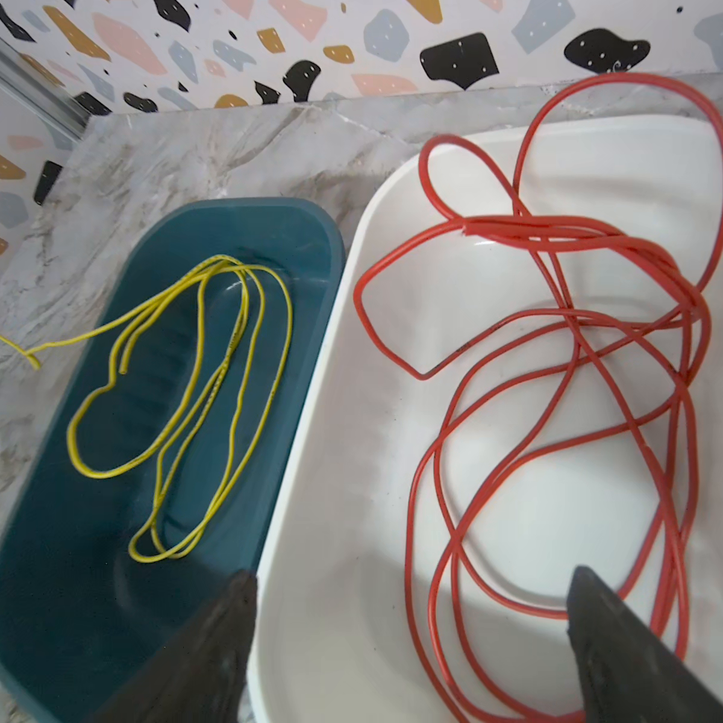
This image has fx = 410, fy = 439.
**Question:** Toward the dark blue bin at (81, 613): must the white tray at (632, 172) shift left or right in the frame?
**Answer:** left

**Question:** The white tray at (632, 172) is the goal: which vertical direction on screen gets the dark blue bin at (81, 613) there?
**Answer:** up

